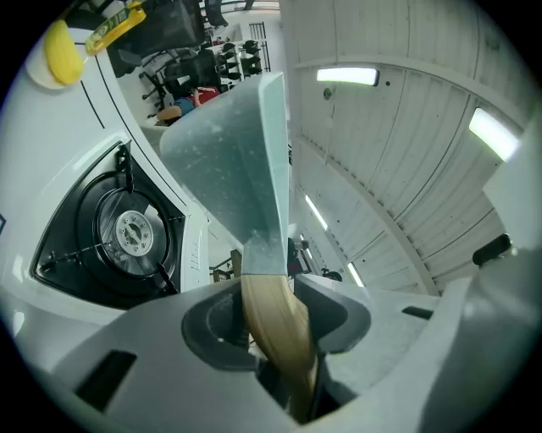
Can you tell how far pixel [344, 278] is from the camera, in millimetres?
Around 3460 mm.

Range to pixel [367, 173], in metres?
Around 1.777 m.

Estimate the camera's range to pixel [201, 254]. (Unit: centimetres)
Around 30.2 cm.

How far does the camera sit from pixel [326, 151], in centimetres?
Around 242.9 cm.

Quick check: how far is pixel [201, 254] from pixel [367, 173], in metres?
Around 2.428 m.

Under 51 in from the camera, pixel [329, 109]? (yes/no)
No.

